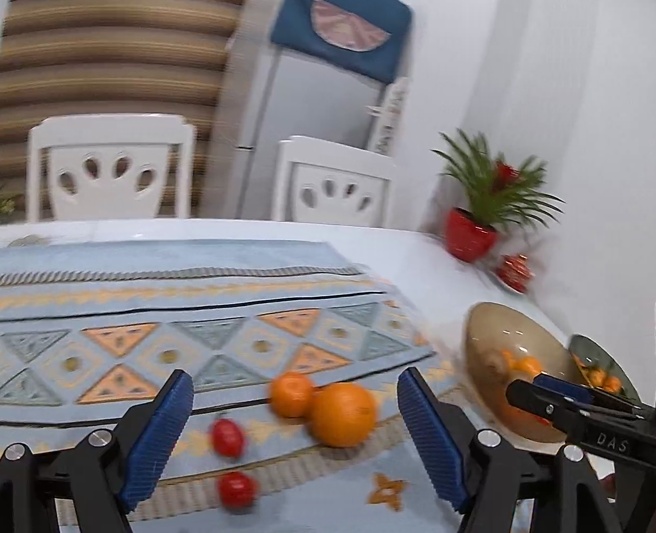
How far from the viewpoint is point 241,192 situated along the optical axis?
1182 mm

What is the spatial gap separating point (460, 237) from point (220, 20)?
152.6 cm

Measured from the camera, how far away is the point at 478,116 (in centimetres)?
77.5

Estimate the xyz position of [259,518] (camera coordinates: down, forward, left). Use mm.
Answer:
(182, 180, 45)

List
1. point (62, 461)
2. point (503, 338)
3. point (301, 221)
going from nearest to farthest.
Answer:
point (62, 461)
point (503, 338)
point (301, 221)

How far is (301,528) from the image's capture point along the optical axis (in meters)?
0.182

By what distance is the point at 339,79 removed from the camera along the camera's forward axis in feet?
3.554

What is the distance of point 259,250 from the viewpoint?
1.691 ft

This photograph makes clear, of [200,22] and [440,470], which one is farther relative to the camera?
[200,22]

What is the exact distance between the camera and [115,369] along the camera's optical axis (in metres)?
0.237

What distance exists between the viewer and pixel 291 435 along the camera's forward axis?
9.96 inches

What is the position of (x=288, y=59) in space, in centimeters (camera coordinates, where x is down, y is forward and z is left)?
(-72.8, 96.4, 11.7)

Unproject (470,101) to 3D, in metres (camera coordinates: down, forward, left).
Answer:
(-0.445, 0.733, -0.389)

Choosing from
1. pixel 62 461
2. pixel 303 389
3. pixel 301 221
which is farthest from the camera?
pixel 301 221

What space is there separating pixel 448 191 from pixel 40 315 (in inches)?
37.38

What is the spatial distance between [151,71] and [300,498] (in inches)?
69.14

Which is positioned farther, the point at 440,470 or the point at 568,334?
the point at 568,334

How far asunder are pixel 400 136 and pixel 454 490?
101.4cm

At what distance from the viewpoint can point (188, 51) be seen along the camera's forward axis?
126.1 centimetres

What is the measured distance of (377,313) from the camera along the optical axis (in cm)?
44.9

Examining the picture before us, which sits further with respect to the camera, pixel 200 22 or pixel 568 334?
pixel 200 22

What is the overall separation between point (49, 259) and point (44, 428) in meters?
0.260

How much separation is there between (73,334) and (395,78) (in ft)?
4.453
